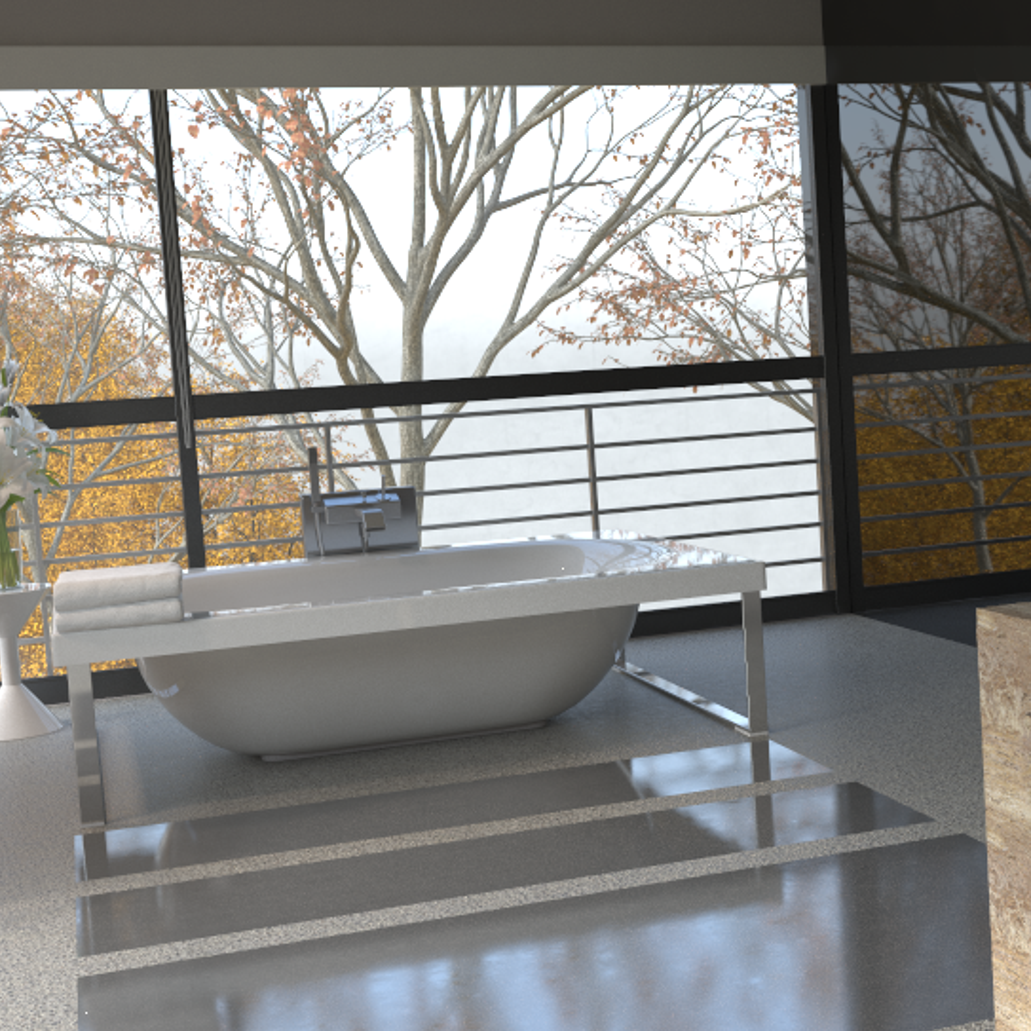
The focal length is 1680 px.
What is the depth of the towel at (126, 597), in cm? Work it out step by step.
Opposite edges: (52, 603), (181, 591)
True size ~ 33.9 cm
Size in the image = sqrt((181 - 52)**2 + (603 - 591)**2) = 130 px
Distance from the camera = focal length * true size / size in the image = 1680 * 33.9 / 130 = 438.1 cm
